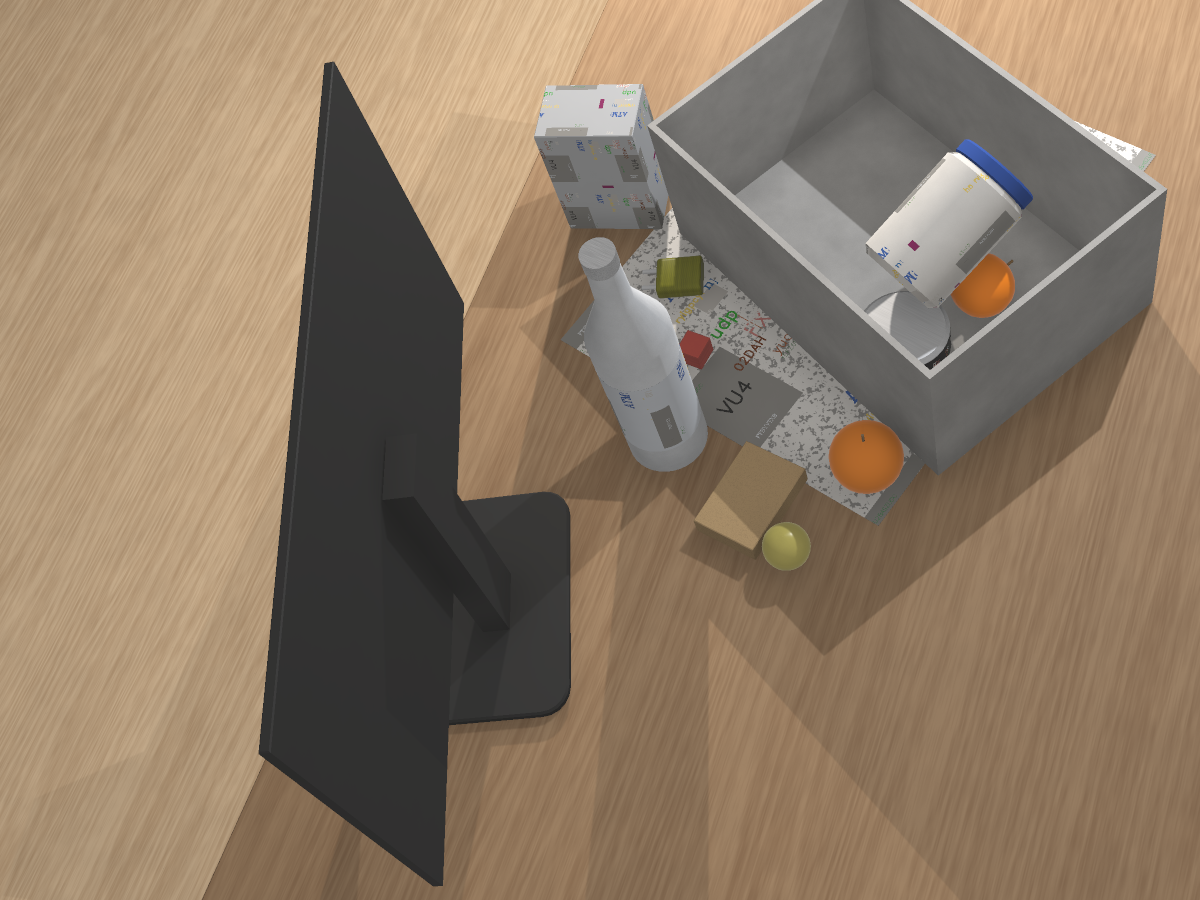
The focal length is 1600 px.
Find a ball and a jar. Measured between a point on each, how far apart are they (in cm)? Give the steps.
Ball: at (786, 546), depth ≈ 138.4 cm
Jar: at (949, 223), depth ≈ 138.8 cm
Difference in the image plane ≈ 31.5 cm
Depth difference = 138.8 - 138.4 = 0.4 cm
Distance = sqrt(difference in the image plane^2 + depth difference^2) = sqrt(31.5^2 + 0.4^2) = 31.5 cm
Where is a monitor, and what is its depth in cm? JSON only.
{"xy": [395, 526], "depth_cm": 124.2}
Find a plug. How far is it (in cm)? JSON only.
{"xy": [678, 277], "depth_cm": 157.0}
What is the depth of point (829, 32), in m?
1.54
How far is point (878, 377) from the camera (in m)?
1.39
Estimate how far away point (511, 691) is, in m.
1.41
